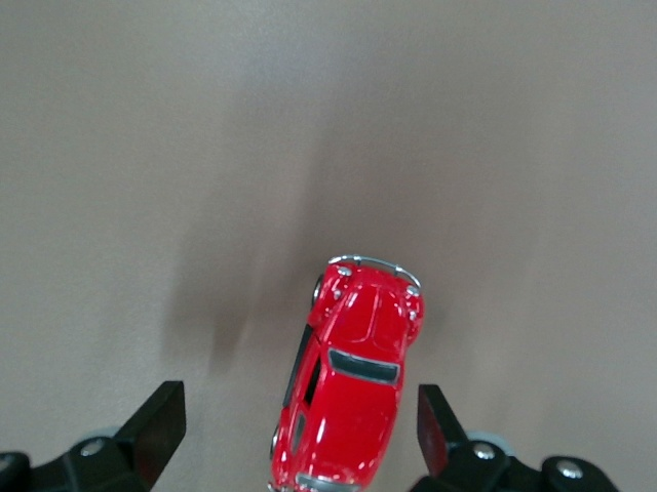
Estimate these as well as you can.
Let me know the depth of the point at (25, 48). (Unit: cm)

About 15.8 cm.

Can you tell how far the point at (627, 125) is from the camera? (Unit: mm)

It's about 197 mm away.

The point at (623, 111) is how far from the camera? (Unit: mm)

The depth is 197 mm.

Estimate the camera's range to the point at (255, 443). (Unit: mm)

About 176 mm from the camera.

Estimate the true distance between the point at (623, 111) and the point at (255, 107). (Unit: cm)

That's roughly 18.1 cm.

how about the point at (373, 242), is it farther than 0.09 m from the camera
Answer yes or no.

Yes

